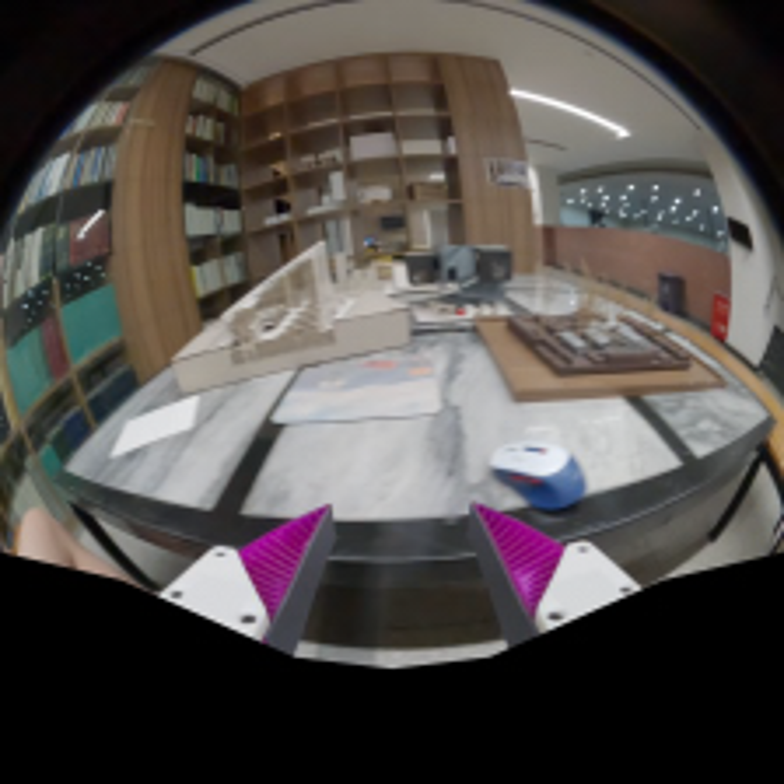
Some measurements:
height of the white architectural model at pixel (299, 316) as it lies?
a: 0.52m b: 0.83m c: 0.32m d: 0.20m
d
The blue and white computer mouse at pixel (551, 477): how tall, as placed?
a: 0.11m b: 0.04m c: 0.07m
b
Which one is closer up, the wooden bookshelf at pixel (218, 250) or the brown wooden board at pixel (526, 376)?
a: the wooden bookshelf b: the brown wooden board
b
